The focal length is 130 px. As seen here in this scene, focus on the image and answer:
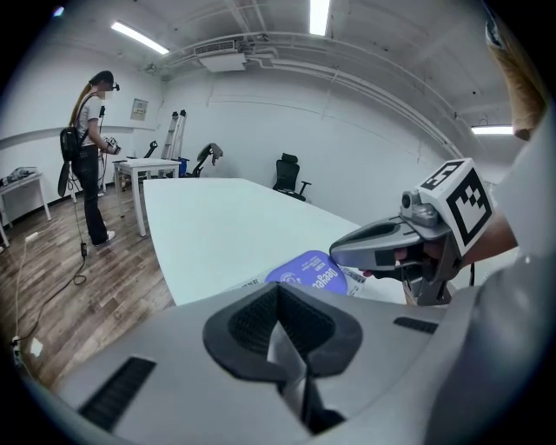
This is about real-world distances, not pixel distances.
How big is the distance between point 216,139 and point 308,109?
6.788ft

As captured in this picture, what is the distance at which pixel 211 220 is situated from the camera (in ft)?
0.910

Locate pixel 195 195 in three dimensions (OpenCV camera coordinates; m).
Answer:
(-0.273, -0.081, 0.393)

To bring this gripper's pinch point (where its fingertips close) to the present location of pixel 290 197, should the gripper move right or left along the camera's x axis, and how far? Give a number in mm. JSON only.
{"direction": "right", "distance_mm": 65}

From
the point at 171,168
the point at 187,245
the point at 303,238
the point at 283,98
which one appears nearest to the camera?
the point at 187,245

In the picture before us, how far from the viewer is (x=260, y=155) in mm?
2569

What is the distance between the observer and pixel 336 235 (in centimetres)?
37.7

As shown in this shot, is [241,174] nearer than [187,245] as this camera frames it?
No

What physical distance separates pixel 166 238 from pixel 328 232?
1.299ft

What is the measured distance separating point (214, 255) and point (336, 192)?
2.878m

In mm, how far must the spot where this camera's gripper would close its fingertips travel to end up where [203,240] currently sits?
167

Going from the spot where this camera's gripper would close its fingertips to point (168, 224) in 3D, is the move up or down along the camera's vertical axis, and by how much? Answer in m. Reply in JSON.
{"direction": "up", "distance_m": 0.043}

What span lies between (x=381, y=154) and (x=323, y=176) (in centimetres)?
142.3

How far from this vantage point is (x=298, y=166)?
2530mm

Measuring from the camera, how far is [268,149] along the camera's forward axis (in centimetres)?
250.5

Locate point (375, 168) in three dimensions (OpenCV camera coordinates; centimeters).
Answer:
(211.8, -109.9, 231.0)

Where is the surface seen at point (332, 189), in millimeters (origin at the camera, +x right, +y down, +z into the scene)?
(1180, -628, 2627)

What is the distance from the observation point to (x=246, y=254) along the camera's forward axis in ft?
0.681

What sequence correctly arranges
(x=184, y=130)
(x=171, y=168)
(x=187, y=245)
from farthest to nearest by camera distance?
(x=184, y=130) → (x=171, y=168) → (x=187, y=245)

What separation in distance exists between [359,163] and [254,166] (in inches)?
86.86

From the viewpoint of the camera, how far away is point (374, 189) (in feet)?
8.078

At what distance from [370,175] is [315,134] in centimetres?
144.3

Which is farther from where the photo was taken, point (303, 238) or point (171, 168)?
point (171, 168)

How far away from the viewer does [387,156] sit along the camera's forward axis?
2.170 metres

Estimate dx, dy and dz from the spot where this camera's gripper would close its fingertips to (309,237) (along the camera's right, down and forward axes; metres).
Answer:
(0.075, -0.007, 0.212)

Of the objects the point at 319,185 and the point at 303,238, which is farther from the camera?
the point at 319,185

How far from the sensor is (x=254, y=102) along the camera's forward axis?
217.5 cm
